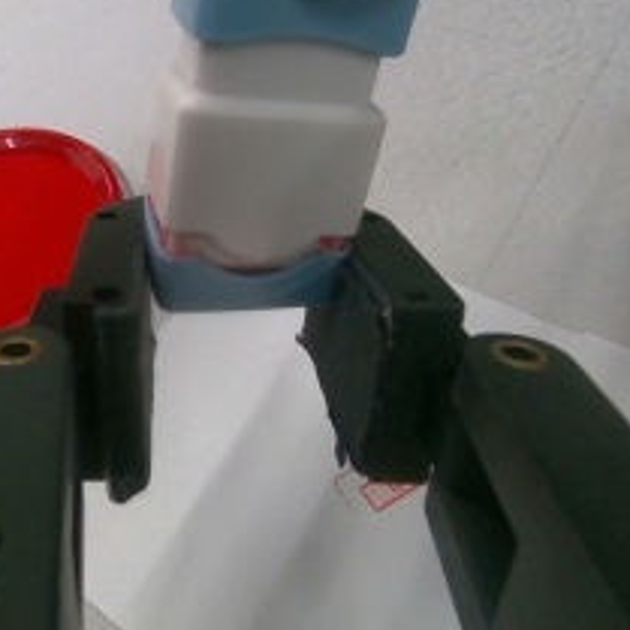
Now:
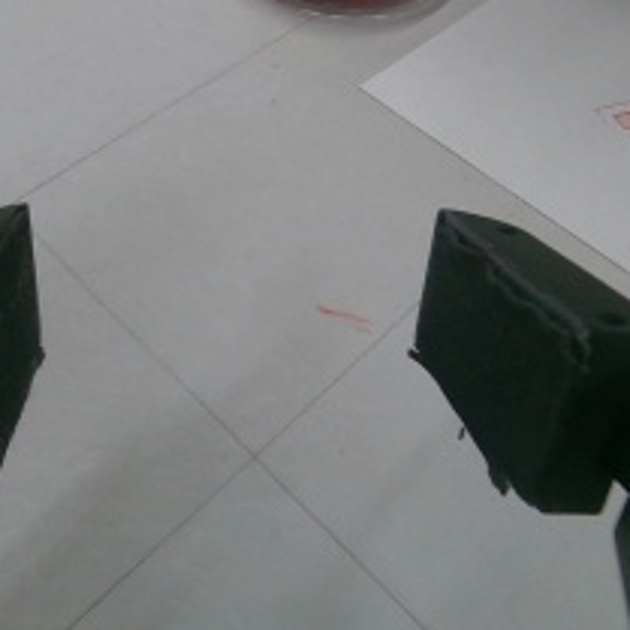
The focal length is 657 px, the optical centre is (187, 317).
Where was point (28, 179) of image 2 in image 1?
out of view
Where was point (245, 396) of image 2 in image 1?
out of view
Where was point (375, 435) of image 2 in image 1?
out of view
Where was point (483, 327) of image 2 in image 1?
on the gripper
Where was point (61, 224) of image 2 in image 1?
out of view
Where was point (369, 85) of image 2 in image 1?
hidden
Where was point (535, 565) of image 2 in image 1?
out of view
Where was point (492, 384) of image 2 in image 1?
on the gripper
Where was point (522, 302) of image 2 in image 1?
on the gripper
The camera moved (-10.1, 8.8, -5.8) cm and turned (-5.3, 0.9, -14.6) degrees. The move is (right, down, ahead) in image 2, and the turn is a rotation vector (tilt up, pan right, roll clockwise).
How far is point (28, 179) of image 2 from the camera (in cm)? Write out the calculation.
Same point in image 1: out of view, so can't triangulate
Depth by eye ≈ 17.8 cm
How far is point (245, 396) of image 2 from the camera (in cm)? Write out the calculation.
Same point in image 1: out of view, so can't triangulate
Depth by eye ≈ 14.5 cm
